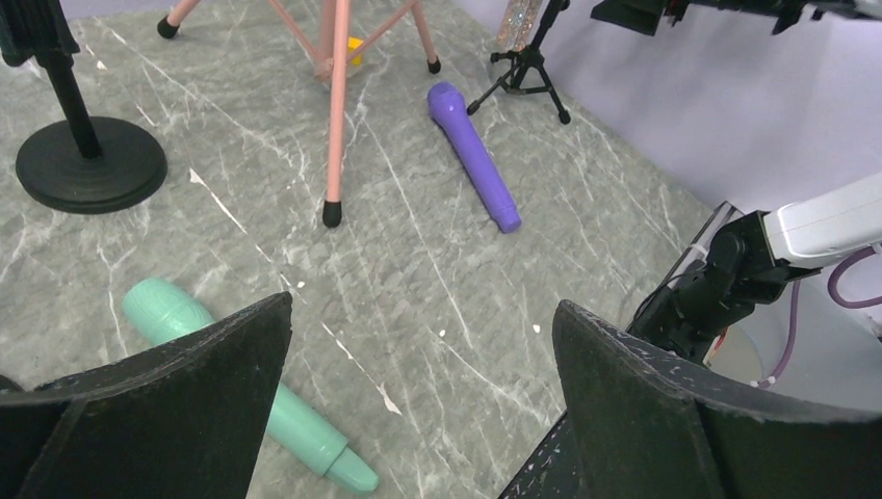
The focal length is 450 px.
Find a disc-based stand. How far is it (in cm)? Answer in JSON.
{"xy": [89, 161], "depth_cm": 41.0}
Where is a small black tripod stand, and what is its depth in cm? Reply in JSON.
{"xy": [524, 59], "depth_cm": 64.8}
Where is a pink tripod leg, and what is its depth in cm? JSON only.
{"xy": [332, 215], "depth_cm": 46.0}
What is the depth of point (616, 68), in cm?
74.8
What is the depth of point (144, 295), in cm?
33.4
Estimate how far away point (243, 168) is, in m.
0.48
